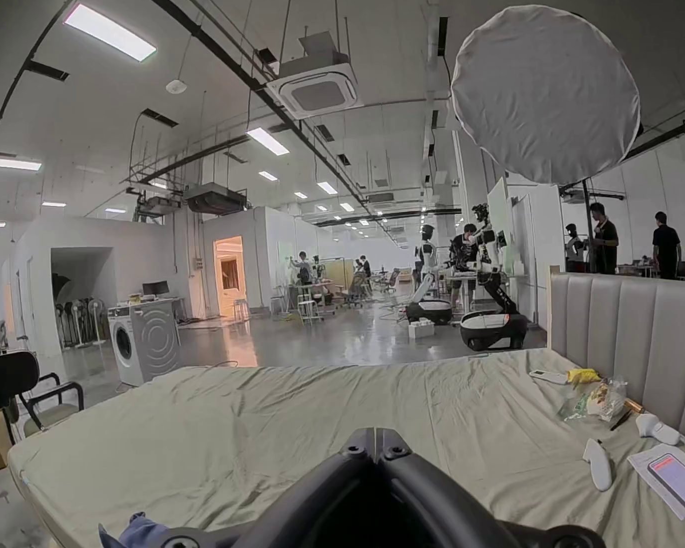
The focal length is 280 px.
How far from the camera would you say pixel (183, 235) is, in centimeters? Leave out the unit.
745
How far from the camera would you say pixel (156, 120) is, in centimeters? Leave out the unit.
558
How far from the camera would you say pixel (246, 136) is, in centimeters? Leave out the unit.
507
